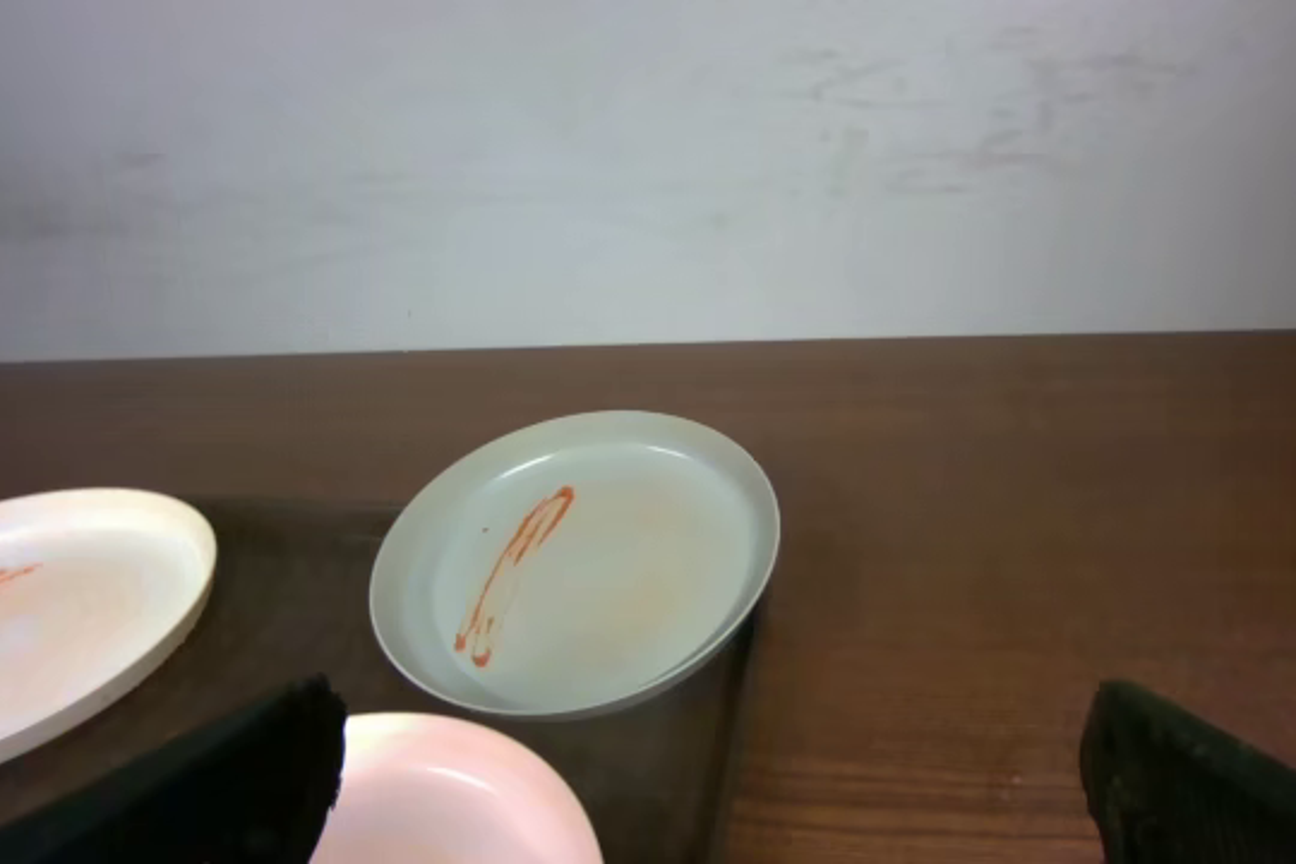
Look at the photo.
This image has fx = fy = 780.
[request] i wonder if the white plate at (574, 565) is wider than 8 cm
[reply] Yep
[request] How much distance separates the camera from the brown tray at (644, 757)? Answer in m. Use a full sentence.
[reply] The z-distance from the camera to the brown tray at (644, 757) is 0.289 m.
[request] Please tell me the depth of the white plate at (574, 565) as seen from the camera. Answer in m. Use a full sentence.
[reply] From where the picture was taken, the white plate at (574, 565) is about 0.384 m away.
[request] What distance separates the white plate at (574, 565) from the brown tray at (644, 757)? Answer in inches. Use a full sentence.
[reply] The straight-line distance between the white plate at (574, 565) and the brown tray at (644, 757) is 4.6 in.
